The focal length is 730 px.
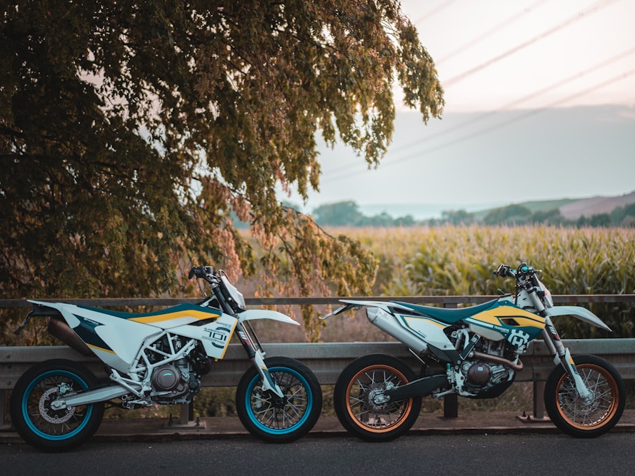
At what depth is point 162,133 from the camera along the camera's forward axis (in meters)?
9.30

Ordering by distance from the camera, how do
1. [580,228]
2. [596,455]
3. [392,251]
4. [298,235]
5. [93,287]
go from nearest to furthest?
[596,455] → [93,287] → [298,235] → [580,228] → [392,251]

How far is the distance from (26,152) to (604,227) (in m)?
11.3

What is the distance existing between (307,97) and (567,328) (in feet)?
17.0

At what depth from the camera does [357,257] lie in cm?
1090

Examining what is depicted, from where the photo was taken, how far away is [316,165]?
10.7 metres

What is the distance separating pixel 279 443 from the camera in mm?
5752

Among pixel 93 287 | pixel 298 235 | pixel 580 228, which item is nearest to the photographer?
pixel 93 287

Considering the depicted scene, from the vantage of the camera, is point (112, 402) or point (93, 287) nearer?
point (112, 402)

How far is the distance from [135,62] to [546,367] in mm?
5707

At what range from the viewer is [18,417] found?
218 inches

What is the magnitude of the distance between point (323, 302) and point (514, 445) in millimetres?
1983

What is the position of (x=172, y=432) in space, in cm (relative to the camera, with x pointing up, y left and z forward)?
(-159, 118, 595)

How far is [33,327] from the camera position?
888 centimetres

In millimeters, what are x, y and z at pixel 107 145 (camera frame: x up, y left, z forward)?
(1115, 2522, 8779)

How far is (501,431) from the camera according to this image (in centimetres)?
604

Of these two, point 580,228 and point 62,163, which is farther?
point 580,228

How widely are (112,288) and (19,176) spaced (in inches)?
77.0

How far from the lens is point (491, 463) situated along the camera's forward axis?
5.20 meters

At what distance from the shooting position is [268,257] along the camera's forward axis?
10.8 meters

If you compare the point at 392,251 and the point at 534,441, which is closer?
the point at 534,441

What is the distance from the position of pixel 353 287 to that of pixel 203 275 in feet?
17.3

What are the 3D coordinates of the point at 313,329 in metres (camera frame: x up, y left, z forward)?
(-1.31, 0.05, 10.40)
